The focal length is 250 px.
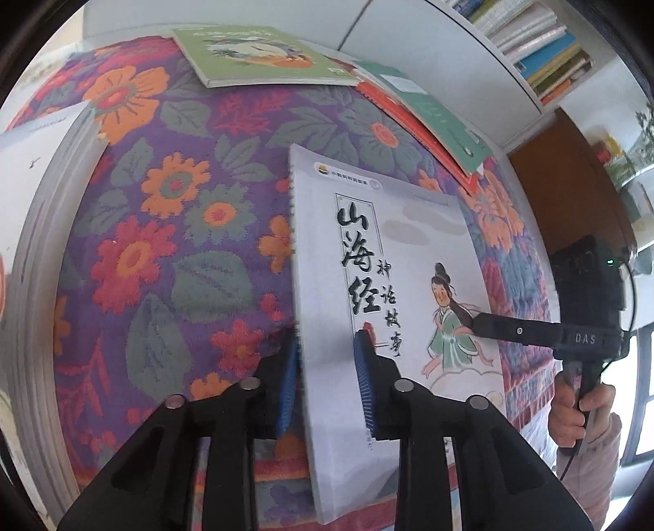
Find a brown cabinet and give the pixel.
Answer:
(572, 196)

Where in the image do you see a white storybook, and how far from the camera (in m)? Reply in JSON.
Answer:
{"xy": [392, 262], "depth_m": 0.161}

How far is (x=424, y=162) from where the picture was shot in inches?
8.74

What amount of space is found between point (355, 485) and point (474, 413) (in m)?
0.090

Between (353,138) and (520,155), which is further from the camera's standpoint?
(520,155)

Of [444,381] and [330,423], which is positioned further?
[444,381]

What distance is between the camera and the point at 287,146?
0.511 feet

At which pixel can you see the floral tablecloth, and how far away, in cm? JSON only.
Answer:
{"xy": [172, 229], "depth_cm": 10.8}

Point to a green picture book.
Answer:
(254, 53)

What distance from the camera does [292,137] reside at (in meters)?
0.161

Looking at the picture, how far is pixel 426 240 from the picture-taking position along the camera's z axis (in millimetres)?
183

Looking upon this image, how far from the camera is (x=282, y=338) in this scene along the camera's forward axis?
0.378ft

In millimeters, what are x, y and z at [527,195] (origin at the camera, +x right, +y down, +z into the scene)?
(484, -183, 434)

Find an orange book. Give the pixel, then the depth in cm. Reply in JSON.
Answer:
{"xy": [408, 124], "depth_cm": 23.5}

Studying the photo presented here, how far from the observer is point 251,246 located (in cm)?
12.4

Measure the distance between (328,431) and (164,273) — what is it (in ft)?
0.360

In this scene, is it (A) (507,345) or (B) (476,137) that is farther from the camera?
(B) (476,137)

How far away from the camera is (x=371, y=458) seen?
111mm

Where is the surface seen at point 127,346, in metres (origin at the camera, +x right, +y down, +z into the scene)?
(-0.088, 0.033, 0.082)

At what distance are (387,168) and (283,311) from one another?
0.480 feet

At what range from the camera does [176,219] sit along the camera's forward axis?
110 mm

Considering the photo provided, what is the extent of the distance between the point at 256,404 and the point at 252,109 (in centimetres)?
18.9
